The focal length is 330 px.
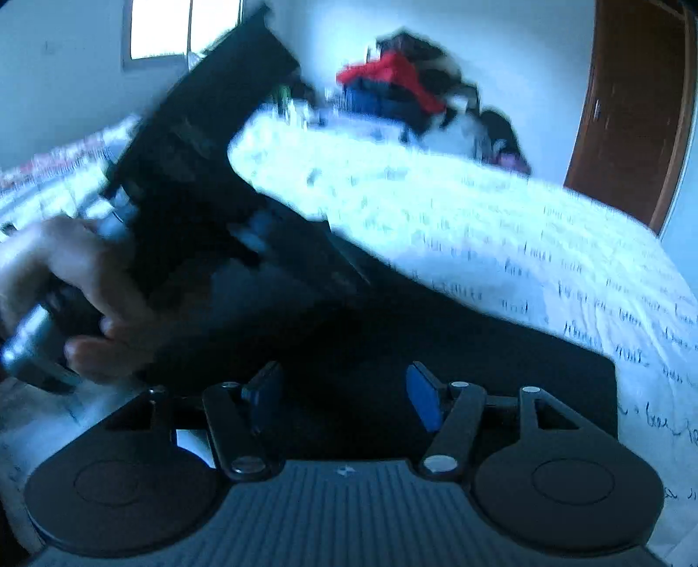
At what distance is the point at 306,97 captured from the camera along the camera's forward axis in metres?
2.554

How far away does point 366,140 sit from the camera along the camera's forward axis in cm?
81.7

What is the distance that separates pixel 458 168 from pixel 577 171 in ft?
6.082

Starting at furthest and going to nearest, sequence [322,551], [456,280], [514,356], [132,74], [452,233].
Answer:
[132,74] > [452,233] > [456,280] > [514,356] > [322,551]

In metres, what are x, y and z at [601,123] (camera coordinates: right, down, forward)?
(1.688, -1.104, 1.518)

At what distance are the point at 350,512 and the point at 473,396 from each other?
5.4cm

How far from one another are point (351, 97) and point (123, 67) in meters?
1.633

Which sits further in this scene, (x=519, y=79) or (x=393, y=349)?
(x=519, y=79)

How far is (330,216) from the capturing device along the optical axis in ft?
1.293

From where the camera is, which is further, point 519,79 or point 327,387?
point 519,79

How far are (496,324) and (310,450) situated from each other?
7.00 inches

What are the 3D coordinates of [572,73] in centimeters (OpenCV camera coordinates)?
(153.1, -147.1, 151.5)

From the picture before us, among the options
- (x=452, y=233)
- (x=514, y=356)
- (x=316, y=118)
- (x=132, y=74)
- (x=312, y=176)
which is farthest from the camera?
(x=132, y=74)

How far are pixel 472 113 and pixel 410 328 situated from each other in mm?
2185

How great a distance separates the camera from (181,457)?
2.07 inches

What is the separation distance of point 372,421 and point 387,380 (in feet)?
0.091

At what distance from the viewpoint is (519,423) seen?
67 millimetres

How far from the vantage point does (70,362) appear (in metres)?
0.101

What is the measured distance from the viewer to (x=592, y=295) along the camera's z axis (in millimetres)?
293

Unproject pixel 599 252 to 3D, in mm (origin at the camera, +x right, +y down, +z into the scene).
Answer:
(381, -52, 392)

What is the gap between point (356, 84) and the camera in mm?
1794

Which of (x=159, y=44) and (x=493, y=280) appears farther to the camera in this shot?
(x=159, y=44)

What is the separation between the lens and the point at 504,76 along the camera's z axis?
5.908 ft
